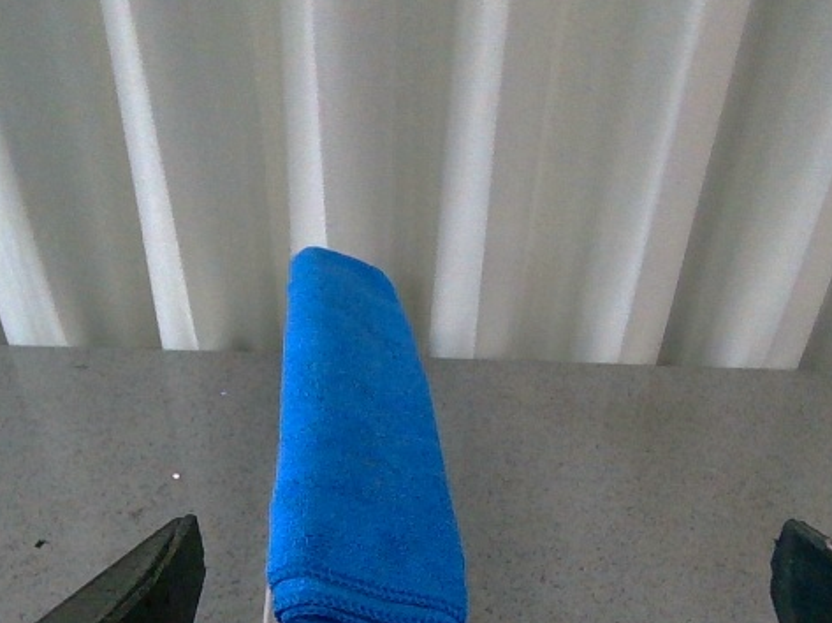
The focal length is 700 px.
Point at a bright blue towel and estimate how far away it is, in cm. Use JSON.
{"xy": [364, 542], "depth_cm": 31.0}
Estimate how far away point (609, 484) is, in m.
0.564
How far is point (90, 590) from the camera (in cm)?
8.1
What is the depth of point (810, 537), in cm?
9.3
